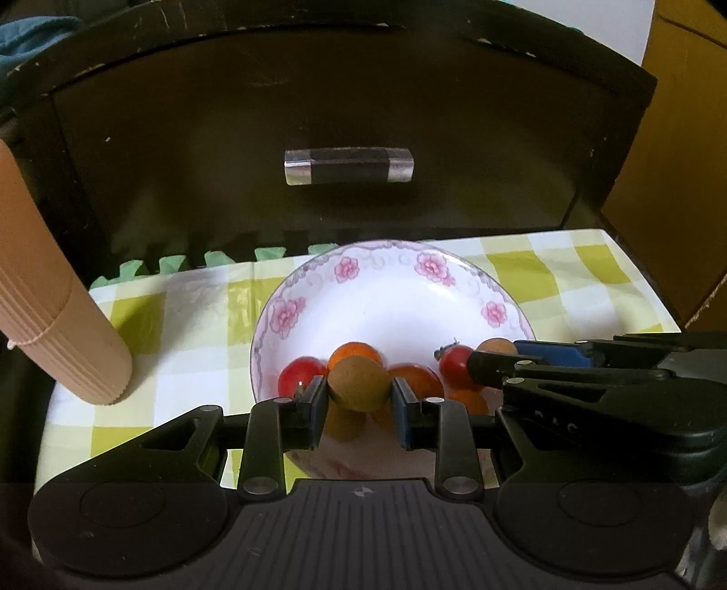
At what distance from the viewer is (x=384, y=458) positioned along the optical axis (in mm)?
178

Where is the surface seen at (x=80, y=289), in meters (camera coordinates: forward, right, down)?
(0.145, -0.162, -0.010)

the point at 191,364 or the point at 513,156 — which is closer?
the point at 191,364

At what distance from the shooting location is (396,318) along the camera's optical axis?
0.246 m

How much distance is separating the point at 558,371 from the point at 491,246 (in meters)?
0.205

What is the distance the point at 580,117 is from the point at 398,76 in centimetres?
16.3

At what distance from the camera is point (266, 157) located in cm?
22.2

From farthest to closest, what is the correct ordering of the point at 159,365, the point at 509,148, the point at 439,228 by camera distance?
the point at 439,228, the point at 509,148, the point at 159,365

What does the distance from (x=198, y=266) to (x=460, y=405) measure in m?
0.254

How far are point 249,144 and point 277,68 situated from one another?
60 mm

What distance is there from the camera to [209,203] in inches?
9.56

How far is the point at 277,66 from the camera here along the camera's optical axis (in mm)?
170

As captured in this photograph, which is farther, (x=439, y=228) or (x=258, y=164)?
(x=439, y=228)

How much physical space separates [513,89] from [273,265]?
237 millimetres

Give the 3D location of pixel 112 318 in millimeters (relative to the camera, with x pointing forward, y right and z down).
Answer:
(230, -211, 10)

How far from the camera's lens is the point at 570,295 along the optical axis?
271mm

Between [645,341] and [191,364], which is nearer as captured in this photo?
[645,341]

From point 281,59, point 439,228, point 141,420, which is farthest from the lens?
point 439,228

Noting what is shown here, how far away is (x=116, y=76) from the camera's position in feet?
0.463

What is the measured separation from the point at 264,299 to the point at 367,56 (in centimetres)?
19.1

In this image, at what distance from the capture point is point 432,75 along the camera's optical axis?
187 mm

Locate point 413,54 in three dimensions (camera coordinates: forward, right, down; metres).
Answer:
(0.174, 0.033, -0.164)

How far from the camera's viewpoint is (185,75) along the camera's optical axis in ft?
0.523
